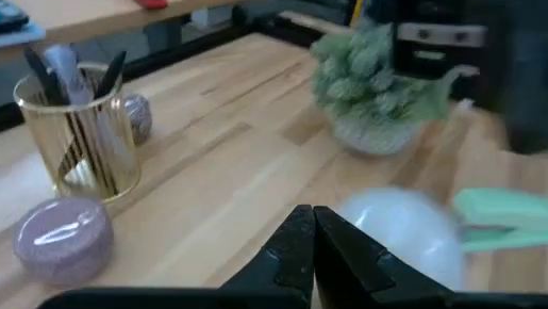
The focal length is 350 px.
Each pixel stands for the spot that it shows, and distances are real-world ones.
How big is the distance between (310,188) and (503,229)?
0.571 ft

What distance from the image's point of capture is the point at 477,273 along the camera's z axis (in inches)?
11.09

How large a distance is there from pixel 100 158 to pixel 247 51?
0.371 meters

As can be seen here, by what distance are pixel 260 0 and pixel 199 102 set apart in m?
0.392

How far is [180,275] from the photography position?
252 millimetres

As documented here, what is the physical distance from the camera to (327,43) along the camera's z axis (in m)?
0.351

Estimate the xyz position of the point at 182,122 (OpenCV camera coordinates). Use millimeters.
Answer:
(-110, -39, 411)

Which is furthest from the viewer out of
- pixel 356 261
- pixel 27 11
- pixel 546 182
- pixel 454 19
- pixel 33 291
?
pixel 27 11

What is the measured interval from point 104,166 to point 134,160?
0.033 m

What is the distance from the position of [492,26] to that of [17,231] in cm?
30.6

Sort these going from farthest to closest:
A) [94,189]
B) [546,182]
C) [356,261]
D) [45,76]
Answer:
[546,182] → [94,189] → [45,76] → [356,261]

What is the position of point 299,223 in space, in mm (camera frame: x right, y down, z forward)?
(7, 18, 89)

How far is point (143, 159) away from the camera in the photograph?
352 millimetres

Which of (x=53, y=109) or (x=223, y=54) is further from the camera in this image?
(x=223, y=54)

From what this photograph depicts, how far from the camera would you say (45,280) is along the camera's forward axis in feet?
0.747

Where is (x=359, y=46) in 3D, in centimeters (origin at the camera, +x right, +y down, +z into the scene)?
(8.0, -10.2, 32.8)

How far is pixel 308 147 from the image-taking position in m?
0.394

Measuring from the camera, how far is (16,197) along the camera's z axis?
295mm

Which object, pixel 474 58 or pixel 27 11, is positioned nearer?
pixel 474 58

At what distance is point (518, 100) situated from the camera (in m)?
0.119

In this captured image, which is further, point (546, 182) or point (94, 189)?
point (546, 182)

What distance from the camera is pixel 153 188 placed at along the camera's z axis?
0.320 meters

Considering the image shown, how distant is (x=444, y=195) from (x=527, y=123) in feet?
0.847
